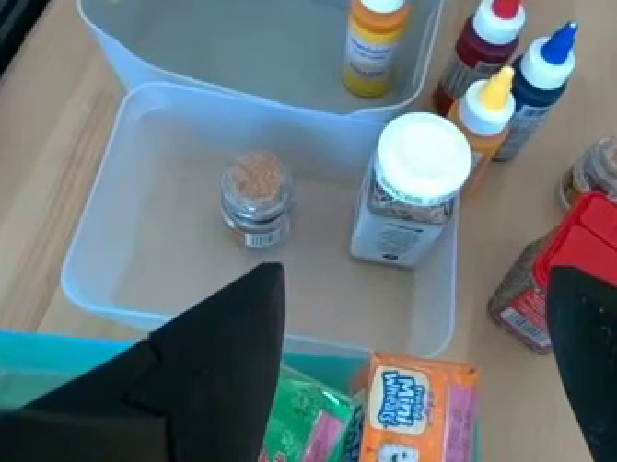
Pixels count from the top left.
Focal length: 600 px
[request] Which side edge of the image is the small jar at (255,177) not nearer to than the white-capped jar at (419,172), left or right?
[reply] right
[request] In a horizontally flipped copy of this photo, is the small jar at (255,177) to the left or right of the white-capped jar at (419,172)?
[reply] right
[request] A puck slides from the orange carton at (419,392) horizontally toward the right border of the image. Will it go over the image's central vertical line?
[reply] no
